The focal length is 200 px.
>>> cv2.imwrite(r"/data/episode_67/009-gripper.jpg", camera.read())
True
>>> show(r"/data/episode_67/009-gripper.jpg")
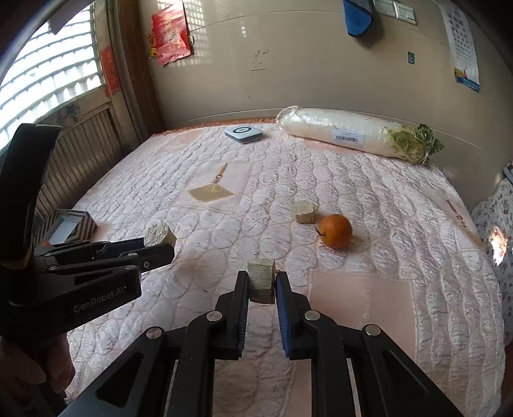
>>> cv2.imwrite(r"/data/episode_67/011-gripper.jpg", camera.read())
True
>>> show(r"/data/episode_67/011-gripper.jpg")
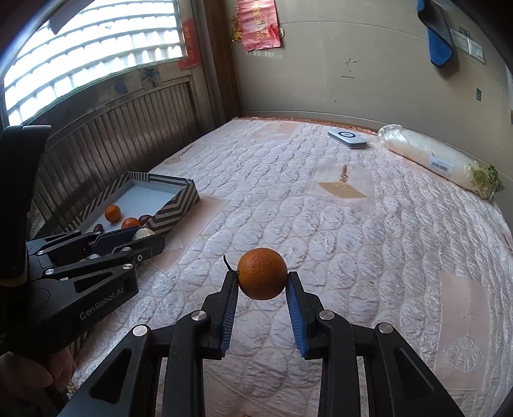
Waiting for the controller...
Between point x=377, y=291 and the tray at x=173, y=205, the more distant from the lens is the tray at x=173, y=205.
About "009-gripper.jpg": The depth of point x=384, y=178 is 254mm.
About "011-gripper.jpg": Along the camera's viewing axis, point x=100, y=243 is 129mm out.
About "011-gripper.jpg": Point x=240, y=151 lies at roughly 409mm from the camera.
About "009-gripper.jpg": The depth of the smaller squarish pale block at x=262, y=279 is 117mm.
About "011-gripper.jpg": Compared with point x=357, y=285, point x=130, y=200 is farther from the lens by 164mm.
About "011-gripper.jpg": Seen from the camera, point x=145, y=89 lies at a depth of 405mm.
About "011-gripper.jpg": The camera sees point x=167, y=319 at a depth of 164mm.
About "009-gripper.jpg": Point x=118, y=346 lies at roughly 129mm from the camera.
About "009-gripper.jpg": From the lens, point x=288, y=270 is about 175mm away.
